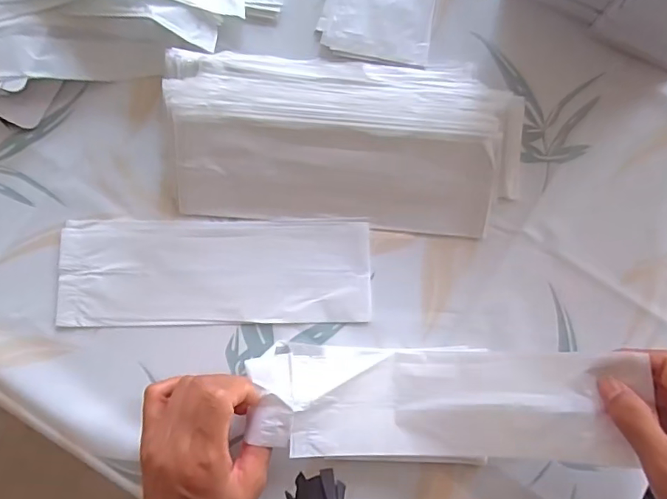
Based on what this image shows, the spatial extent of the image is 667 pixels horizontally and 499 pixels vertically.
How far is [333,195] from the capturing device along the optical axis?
41.2cm

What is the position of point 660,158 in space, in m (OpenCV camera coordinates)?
(0.281, -0.078, 0.426)

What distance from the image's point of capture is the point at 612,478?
0.381m

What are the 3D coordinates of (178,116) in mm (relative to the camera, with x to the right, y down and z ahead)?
(-120, -102, 384)

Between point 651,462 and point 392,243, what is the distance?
0.225 meters

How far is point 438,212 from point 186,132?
8.35 inches

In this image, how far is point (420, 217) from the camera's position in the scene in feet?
1.350

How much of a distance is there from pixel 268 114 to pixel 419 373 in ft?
0.767

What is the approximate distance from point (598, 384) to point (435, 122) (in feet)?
0.730

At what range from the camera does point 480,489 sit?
0.378 meters

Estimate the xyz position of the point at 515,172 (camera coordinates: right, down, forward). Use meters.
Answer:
(0.151, -0.064, 0.413)

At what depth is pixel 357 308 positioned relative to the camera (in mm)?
405

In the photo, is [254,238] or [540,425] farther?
[254,238]

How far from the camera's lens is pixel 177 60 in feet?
1.305

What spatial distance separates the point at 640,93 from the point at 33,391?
0.568 m

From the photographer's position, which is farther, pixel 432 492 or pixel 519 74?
pixel 519 74

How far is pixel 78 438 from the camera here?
1.263ft

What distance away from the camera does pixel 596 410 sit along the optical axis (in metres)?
0.326

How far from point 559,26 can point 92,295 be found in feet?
1.556

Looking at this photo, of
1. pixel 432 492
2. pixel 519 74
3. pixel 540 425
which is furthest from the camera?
pixel 519 74

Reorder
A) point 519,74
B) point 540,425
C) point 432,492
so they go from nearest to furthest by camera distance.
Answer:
point 540,425, point 432,492, point 519,74

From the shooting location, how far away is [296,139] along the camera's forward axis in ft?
1.309
